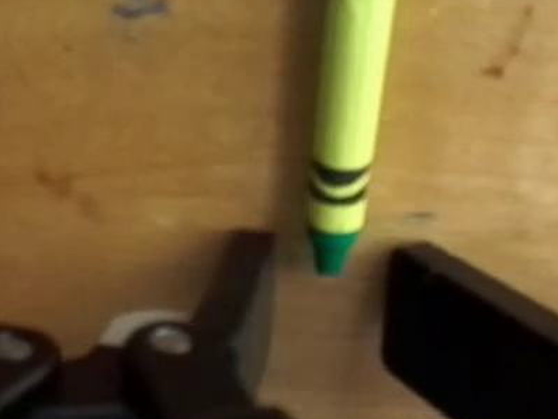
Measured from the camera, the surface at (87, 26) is 0.146 metres away.
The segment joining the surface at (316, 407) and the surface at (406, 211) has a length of 0.062 metres.
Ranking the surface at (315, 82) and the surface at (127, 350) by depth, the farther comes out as the surface at (315, 82).
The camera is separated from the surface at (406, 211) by 0.162 metres.
